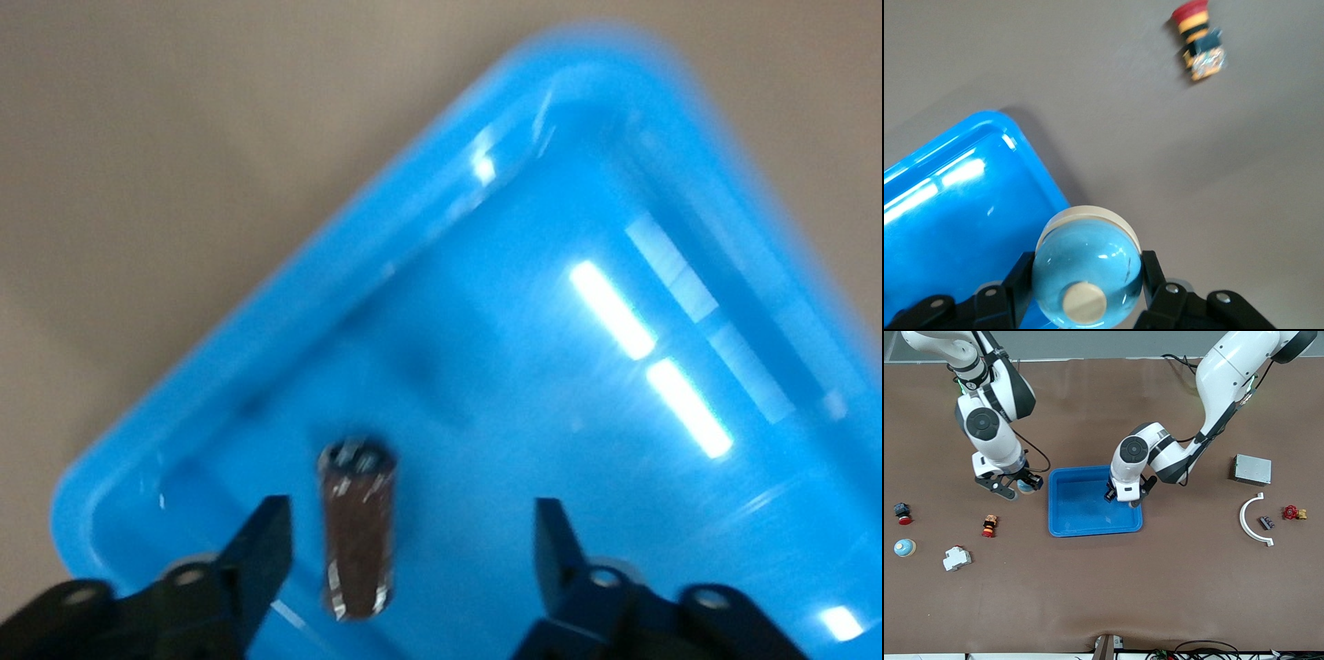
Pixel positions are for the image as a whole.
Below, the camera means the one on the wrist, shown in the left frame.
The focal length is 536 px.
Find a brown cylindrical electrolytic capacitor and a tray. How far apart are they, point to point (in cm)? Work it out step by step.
Brown cylindrical electrolytic capacitor: at (358, 529), depth ≈ 18.5 cm
Tray: at (551, 371), depth ≈ 19.4 cm
Gap across the image ≈ 8.8 cm
Depth gap = 19.4 - 18.5 = 0.9 cm
Straight-line distance = √(gap across the image² + depth gap²) = √(8.8² + 0.9²) = 8.8 cm
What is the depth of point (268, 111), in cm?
17.6
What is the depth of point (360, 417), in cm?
20.0
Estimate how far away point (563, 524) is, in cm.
13.8
